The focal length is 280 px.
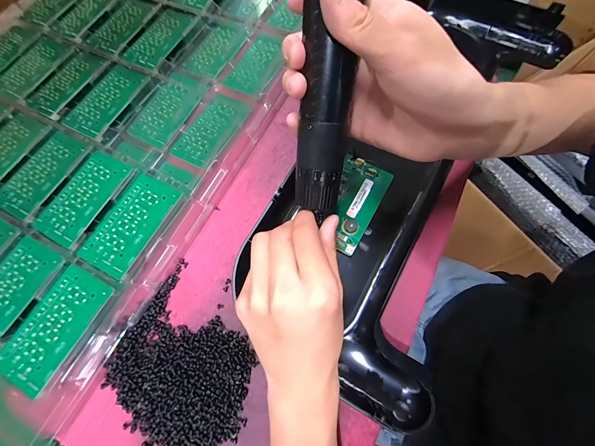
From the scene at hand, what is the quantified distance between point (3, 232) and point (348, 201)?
14.79 inches

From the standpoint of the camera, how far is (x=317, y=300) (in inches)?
6.57

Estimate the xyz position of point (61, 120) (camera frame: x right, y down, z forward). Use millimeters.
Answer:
(-295, -129, 355)

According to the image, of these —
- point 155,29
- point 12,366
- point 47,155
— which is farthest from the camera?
point 155,29

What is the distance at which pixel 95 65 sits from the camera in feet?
1.244

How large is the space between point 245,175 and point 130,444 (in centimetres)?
28.4

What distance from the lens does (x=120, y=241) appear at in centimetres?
29.3

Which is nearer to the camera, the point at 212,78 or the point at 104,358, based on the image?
the point at 104,358

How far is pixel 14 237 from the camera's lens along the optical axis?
0.994 feet

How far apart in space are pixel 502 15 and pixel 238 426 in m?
0.557

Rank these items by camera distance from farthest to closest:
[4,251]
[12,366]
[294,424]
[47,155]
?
[47,155], [4,251], [12,366], [294,424]

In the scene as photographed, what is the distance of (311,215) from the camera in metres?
0.211

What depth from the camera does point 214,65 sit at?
38.1 centimetres

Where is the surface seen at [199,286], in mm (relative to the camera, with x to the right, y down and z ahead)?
(-104, 67, 302)

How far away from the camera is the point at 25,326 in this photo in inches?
10.63

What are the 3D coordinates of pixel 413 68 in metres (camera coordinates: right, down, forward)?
(0.060, -0.080, 0.148)

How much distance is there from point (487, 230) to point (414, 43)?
0.597 m

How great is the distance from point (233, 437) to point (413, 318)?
20.0cm

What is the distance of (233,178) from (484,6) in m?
0.386

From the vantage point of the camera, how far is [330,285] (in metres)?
0.171

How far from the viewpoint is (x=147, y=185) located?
0.316 metres

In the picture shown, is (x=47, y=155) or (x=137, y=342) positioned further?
(x=47, y=155)
